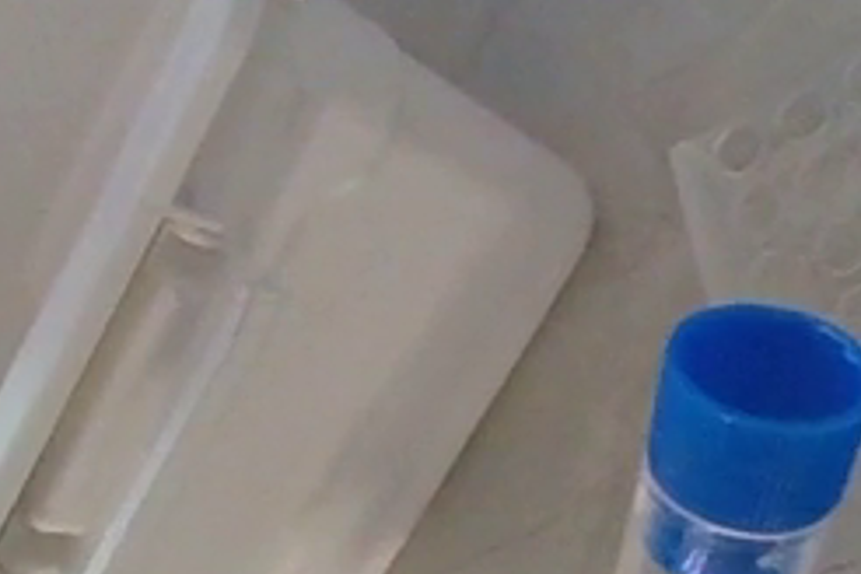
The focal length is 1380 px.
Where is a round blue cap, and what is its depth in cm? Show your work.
Position in the image: (764, 407)
Opposite edges: (720, 527), (793, 308)
Size in pixels = √((793 - 720)² + (527 - 308)²) = 231 px
Real size ≈ 1.7 cm
Distance from the camera = focal length · real size / size in pixels = 1380 · 1.7 / 231 = 10.2 cm
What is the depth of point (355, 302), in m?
0.364
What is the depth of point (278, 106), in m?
0.309
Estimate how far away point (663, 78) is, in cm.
41.9
